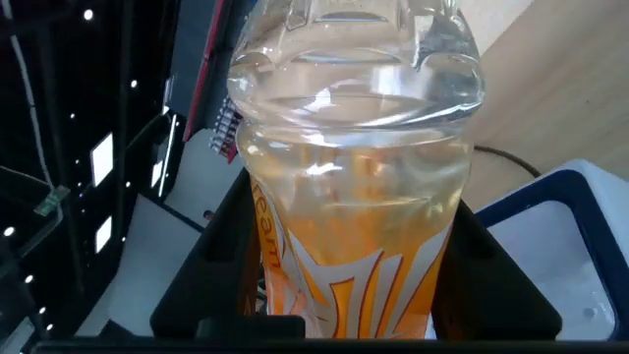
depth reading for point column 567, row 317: 0.15 metres
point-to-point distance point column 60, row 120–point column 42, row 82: 0.43 metres
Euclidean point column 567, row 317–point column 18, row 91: 3.56 metres
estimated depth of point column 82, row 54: 2.87 metres
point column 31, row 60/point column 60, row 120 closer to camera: point column 31, row 60
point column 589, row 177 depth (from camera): 0.15 metres
